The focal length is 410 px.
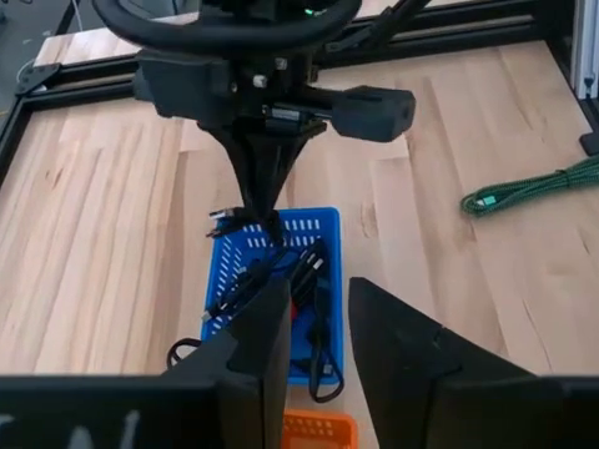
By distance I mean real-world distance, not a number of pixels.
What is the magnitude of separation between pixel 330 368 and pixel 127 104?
47.1cm

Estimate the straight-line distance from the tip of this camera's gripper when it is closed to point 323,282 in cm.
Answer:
26.6

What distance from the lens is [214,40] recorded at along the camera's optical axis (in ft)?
0.593

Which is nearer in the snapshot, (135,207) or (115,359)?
(115,359)

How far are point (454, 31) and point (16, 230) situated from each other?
0.610 m

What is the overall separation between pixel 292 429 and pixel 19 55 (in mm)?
2798

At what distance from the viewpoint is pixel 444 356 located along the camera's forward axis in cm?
6.4

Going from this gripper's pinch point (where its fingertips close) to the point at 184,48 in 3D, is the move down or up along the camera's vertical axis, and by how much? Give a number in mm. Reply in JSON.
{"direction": "up", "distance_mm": 102}

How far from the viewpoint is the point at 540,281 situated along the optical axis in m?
0.370

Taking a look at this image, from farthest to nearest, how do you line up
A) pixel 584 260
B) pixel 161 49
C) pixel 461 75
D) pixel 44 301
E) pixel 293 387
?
pixel 461 75, pixel 44 301, pixel 584 260, pixel 293 387, pixel 161 49

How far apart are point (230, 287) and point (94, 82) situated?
0.440 metres

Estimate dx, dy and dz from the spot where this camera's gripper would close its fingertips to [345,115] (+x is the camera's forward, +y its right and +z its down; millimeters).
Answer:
(102, 17, -77)

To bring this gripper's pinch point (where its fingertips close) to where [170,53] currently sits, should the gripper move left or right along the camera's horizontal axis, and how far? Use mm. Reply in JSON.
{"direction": "left", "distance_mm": 68}

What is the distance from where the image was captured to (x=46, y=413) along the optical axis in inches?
1.34

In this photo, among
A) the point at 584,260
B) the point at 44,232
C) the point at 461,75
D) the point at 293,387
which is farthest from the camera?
the point at 461,75

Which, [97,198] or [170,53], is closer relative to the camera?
[170,53]

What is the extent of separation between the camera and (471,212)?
0.411 m

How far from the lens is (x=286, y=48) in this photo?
0.611ft

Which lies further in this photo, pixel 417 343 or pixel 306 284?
pixel 306 284

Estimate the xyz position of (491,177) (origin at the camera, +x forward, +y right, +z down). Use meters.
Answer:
(0.433, 0.202, -0.049)

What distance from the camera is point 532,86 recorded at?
490mm

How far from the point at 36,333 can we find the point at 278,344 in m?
0.434

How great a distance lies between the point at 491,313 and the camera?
36.1cm

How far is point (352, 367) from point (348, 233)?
5.25 inches

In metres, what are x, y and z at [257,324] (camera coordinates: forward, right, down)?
(0.076, -0.008, 0.019)

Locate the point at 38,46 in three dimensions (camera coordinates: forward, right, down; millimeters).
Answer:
(2290, -1525, -1037)

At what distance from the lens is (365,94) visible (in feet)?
0.691
